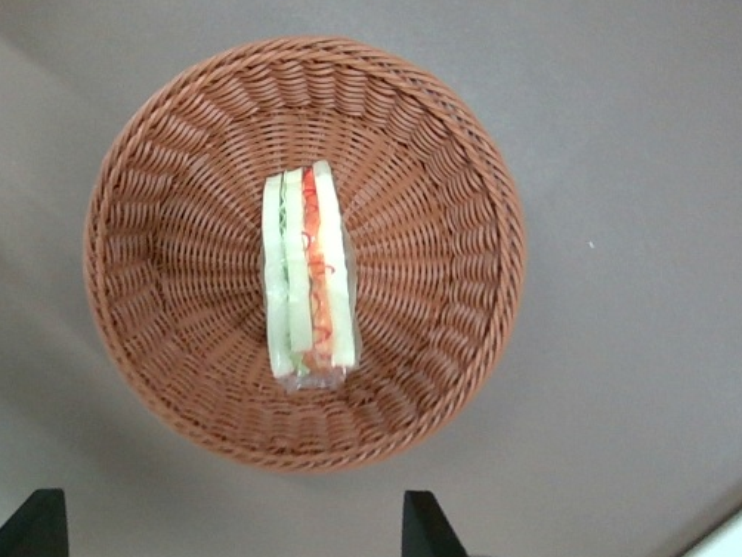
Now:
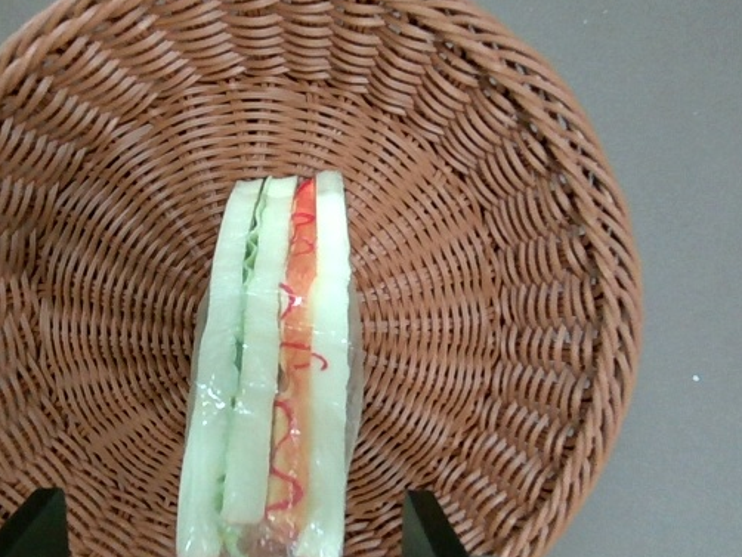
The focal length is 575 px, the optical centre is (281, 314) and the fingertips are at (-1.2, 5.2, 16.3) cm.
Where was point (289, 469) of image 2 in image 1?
[322, 323]
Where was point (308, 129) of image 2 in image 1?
[303, 136]
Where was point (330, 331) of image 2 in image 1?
[333, 252]
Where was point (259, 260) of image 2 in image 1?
[288, 221]
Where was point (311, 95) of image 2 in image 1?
[301, 115]
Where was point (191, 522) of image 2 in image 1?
[277, 353]
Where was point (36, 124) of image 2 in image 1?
[145, 169]
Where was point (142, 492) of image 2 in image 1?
[244, 384]
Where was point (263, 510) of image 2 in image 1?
[312, 344]
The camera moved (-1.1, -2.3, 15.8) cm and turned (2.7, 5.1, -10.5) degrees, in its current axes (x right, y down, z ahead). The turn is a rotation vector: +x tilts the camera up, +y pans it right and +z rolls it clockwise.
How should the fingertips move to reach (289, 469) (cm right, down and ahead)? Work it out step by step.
Same point in image 1: (322, 323)
Lens distortion: small
Without the rotation = (322, 323) rotated by (-2.7, -5.1, 10.5) degrees = (266, 353)
Parallax in y = 353 - 469 = -116 px
Pixels from centre = 353 - 314 = 39 px
Depth = (focal length * move down - pixels from centre * move ahead) / parallax = (575 * (-2.3) - 39 * 15.8) / (-116) = (-1322.5 - 616.2) / (-116) = -1938.7 / (-116) = 16.7 cm
Right of the camera = (x - centre x) * depth / focal length = (289 - 281) * 16.7 / 575 = 0.2 cm
Down from the camera = (y - centre y) * depth / focal length = (469 - 314) * 16.7 / 575 = 4.5 cm
Offset = (right, down, depth) - fingertips = (0.2, 4.5, 16.7) - (-1.2, 5.2, 16.3) = (1.4, -0.7, 0.4) cm
Between the fingers? yes
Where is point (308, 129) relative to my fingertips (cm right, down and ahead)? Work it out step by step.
Same point in image 1: (303, 136)
Lens distortion: small
Without the rotation = (303, 136) rotated by (-2.7, -5.1, 10.5) degrees = (281, 168)
Parallax in y = 168 - 129 = 39 px
Pixels from centre = 168 - 314 = -146 px
Depth = (focal length * move down - pixels from centre * move ahead) / parallax = (575 * (-2.3) - (-146) * 15.8) / 39 = (-1322.5 - (-2306.8)) / 39 = 984.3 / 39 = 25.2 cm
Right of the camera = (x - centre x) * depth / focal length = (308 - 281) * 25.2 / 575 = 1.2 cm
Down from the camera = (y - centre y) * depth / focal length = (129 - 314) * 25.2 / 575 = -8.1 cm
Offset = (right, down, depth) - fingertips = (1.2, -8.1, 25.2) - (-1.2, 5.2, 16.3) = (2.4, -13.3, 8.9) cm
Between the fingers? no
